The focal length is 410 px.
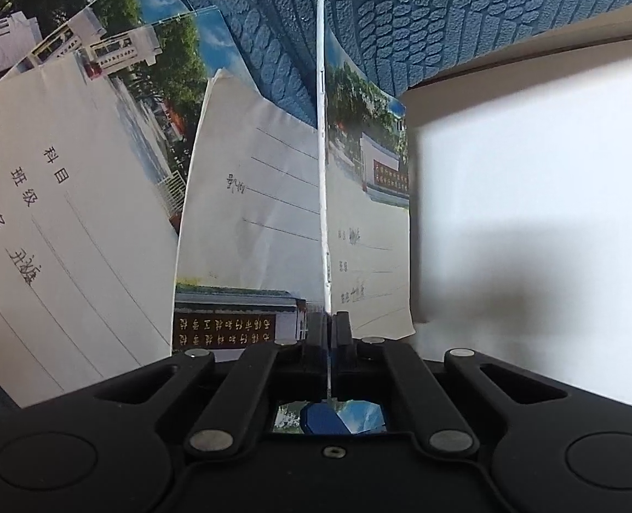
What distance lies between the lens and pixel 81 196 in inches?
5.97

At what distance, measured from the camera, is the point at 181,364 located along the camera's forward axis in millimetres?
90

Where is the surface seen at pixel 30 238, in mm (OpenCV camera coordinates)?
(-115, -5, 135)

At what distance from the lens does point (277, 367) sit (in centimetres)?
9.8

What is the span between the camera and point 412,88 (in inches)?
17.32

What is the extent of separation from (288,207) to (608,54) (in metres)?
0.347

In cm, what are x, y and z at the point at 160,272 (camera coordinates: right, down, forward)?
(-7.2, 0.8, 18.1)

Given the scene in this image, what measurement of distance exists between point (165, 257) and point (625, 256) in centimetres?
35.2

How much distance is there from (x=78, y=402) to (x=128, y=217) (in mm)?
119

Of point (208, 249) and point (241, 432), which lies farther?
point (208, 249)

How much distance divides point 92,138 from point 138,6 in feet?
0.247

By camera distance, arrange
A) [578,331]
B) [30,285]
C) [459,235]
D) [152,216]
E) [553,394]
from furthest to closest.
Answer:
[459,235], [578,331], [152,216], [30,285], [553,394]

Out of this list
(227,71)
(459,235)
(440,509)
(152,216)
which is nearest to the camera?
(440,509)

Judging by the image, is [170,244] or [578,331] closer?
[170,244]

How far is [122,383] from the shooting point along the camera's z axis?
78mm

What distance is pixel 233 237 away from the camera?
0.697 ft

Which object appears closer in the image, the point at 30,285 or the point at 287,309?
the point at 30,285

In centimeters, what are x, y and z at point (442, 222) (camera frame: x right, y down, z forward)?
(13.1, -3.4, 40.8)

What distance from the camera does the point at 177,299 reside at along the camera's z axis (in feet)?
0.613

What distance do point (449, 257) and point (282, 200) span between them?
0.739 ft

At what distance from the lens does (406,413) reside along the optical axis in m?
0.073

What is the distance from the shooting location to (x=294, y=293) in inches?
9.57

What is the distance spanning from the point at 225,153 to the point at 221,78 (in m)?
0.043
